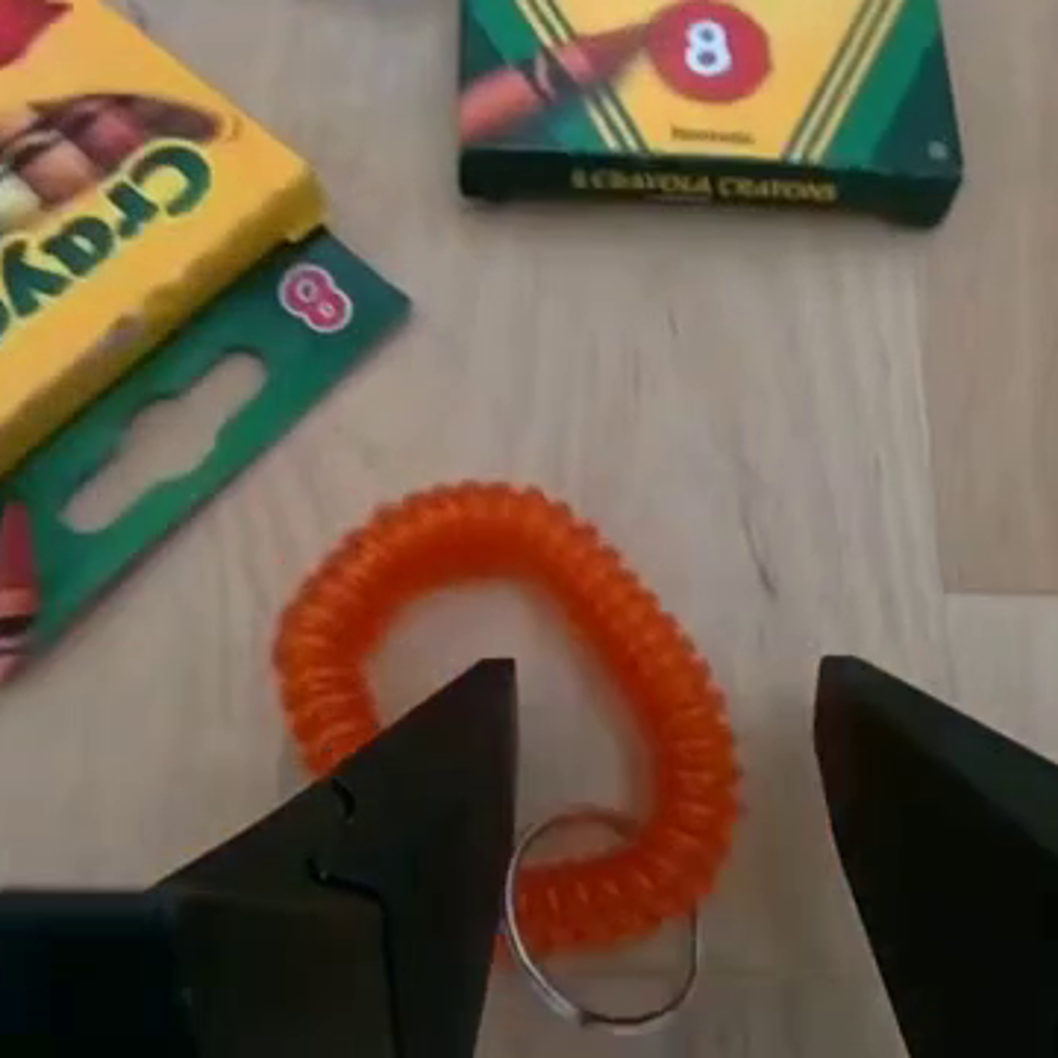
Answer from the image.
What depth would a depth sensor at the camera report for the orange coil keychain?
11.4 cm.
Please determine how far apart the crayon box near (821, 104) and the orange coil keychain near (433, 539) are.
8.1 cm.
